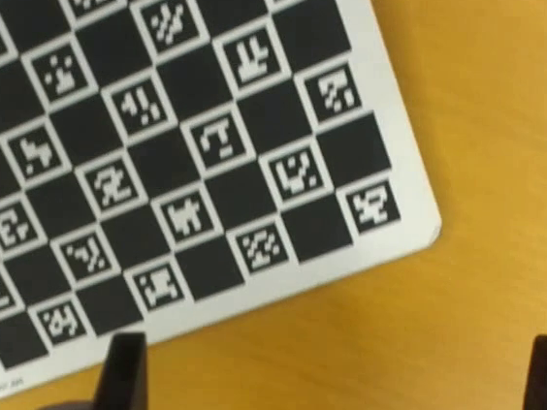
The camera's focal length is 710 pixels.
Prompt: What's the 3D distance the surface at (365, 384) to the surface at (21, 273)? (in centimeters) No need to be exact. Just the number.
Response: 13

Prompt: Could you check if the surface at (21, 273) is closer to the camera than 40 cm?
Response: Yes.

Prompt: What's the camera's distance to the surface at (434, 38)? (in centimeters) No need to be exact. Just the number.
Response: 24

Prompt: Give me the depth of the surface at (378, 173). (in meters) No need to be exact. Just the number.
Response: 0.24

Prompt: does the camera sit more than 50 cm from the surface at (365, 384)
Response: No.

